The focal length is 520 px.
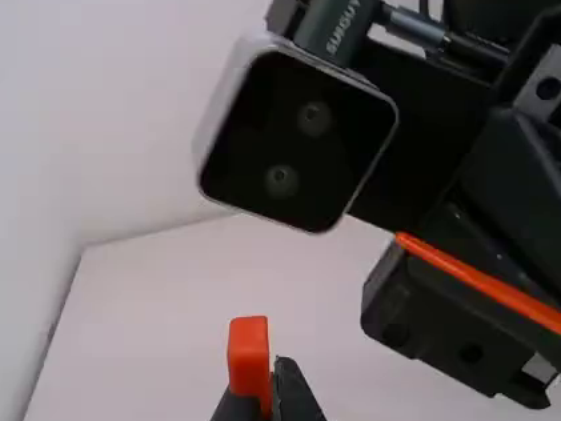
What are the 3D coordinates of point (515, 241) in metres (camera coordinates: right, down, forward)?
(0.046, 0.006, 0.104)

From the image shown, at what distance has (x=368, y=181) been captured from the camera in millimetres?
156

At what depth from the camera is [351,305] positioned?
2.273ft

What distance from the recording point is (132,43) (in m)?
0.826

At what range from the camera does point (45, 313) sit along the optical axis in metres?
0.768

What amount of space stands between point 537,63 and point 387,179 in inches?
1.96

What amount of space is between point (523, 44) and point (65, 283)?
861 millimetres

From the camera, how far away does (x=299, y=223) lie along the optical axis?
0.460 ft

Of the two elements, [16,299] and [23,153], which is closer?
[16,299]

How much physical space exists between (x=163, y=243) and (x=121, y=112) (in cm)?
24.3

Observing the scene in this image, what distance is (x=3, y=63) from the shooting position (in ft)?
2.648

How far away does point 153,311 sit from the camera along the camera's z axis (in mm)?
760

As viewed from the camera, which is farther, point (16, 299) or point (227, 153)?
point (16, 299)

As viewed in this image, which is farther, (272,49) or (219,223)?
(219,223)

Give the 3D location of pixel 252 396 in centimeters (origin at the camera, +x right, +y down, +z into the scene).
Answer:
(-0.4, 2.8, 7.9)

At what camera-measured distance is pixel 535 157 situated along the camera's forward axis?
10.6 cm

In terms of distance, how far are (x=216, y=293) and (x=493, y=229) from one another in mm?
683

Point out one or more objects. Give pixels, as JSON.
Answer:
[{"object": "thin red plastic cable tie", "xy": [248, 353]}]
